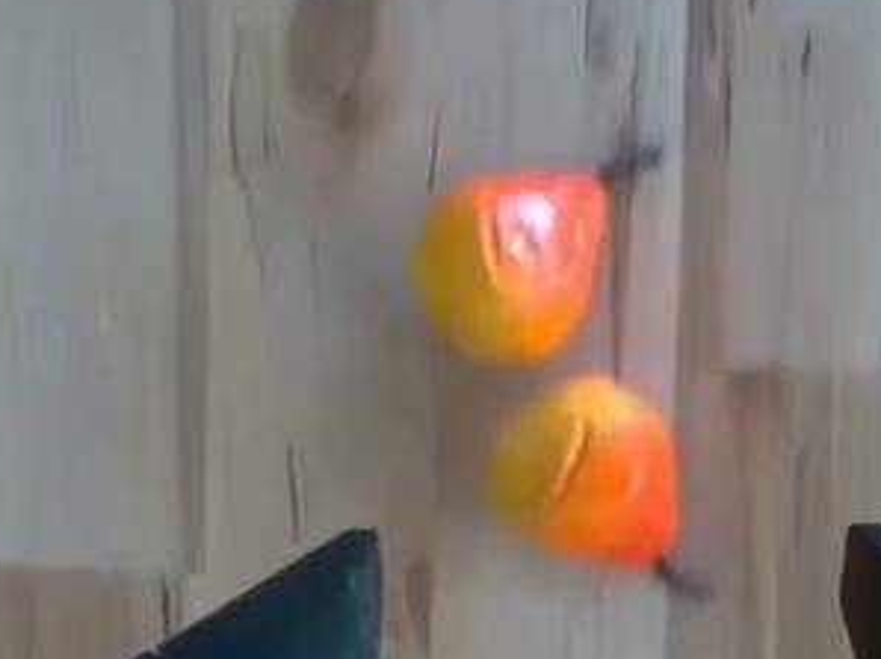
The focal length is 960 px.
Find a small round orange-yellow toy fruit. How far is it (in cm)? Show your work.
Pixel: (583, 465)
Endpoints: (493, 443), (674, 488)
Size in the image = √((674 − 493)² + (488 − 443)²) = 187 px
True size ≈ 3.2 cm
Distance from the camera = focal length × true size / size in the image = 960 × 3.2 / 187 = 16.4 cm
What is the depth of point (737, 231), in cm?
17.6
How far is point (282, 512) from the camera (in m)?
0.181
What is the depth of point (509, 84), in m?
0.177
